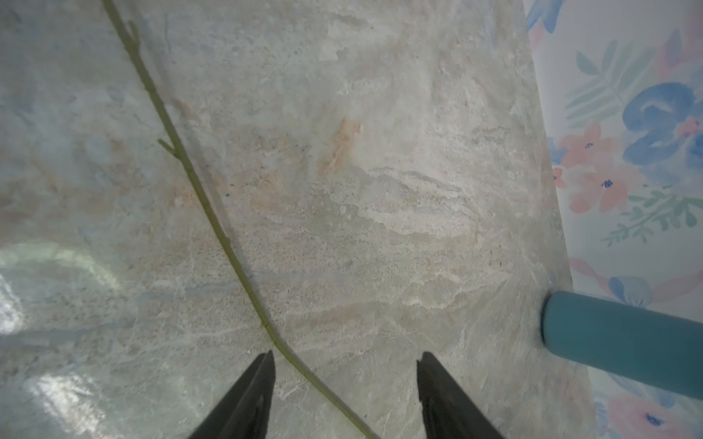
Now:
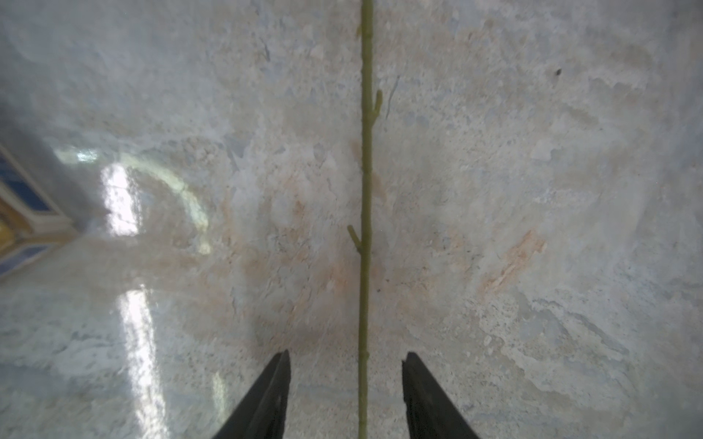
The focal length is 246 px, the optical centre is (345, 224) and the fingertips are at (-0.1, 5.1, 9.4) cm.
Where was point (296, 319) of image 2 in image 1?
[157, 237]
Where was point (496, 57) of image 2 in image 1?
out of view
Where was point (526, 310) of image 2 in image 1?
[366, 179]
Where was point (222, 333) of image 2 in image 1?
[86, 268]
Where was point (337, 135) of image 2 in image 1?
[127, 75]
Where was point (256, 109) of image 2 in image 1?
[28, 67]
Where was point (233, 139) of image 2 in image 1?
[14, 99]
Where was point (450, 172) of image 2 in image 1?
[252, 85]
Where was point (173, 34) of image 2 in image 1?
out of view
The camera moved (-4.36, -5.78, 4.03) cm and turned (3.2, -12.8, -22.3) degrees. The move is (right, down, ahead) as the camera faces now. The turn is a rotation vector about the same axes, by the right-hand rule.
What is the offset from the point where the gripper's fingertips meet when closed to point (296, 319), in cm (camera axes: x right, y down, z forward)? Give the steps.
In image 1: (157, 237)
Lens distortion: small
Without the rotation = (157, 237) rotated by (-3.2, 12.8, 22.3) degrees = (237, 195)
Parallax in y = 195 - 319 = -124 px
Pixels from centre = 195 - 224 = -29 px
Depth = (focal length · move down - pixels from centre · move ahead) / parallax = (246 · (-5.78) - (-29) · 4.03) / (-124) = (-1421.88 - (-116.87)) / (-124) = -1305.01 / (-124) = 10.5 cm
Right of the camera ≈ -2.1 cm
Down from the camera ≈ 3.8 cm
From the fingertips = (right, down, depth) - fingertips = (-2.1, 3.8, 10.5) - (-0.1, 5.1, 9.4) = (-2.0, -1.3, 1.1) cm
Between the fingers? no
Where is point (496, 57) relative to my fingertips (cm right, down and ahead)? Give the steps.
In image 1: out of view, so can't triangulate
Estimated depth ≈ 12.8 cm
Right of the camera ≈ 7.9 cm
Down from the camera ≈ -8.2 cm
From the fingertips = (right, down, depth) - fingertips = (7.9, -8.2, 12.8) - (-0.1, 5.1, 9.4) = (8.0, -13.3, 3.4) cm
Between the fingers? no
